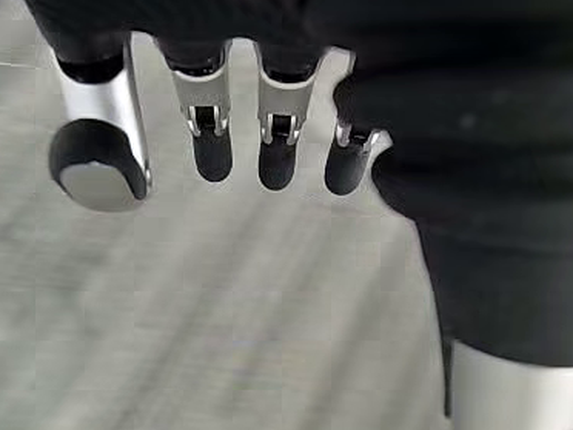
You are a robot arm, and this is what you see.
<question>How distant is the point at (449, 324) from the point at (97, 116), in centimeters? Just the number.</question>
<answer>9</answer>
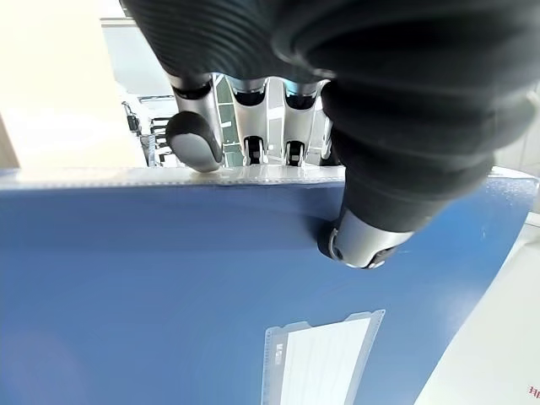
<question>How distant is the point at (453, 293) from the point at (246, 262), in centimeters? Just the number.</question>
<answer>15</answer>
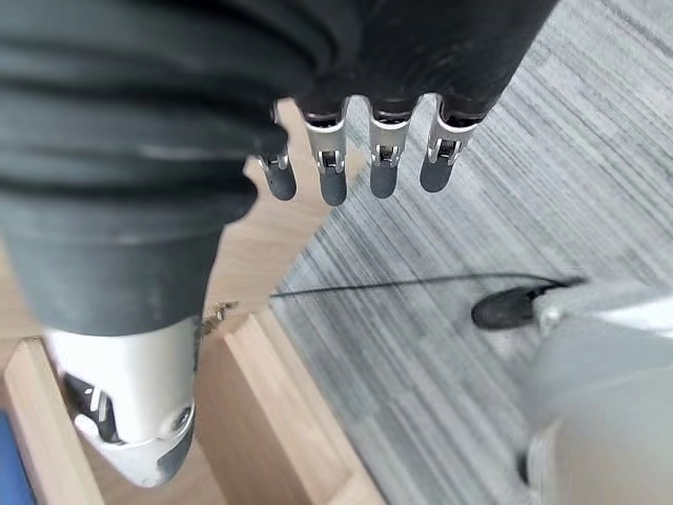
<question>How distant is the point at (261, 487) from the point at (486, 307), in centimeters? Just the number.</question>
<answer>60</answer>
